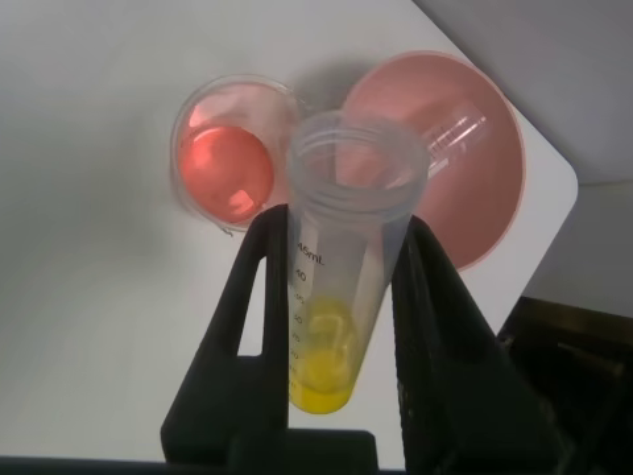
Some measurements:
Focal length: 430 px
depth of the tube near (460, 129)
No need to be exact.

13 inches.

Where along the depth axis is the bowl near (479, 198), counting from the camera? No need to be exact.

13 inches.

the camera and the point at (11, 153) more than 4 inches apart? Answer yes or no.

Yes.

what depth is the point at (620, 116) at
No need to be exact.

14 inches.

